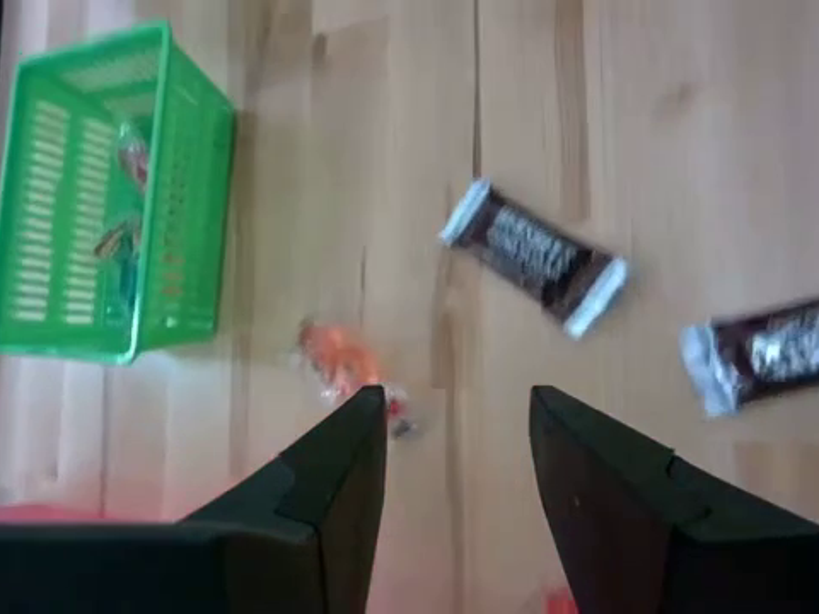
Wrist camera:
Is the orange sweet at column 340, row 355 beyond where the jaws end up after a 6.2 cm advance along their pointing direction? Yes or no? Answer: Yes.
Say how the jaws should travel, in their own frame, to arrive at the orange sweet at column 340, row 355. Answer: You'd move 1.6 in to the left, 1.9 in down and 5.2 in forward.
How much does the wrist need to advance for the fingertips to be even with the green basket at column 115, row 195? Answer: Still 8.8 in.
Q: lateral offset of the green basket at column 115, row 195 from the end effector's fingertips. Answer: Close to 7.1 in to the left.
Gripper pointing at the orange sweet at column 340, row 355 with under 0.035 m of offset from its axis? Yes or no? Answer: No.
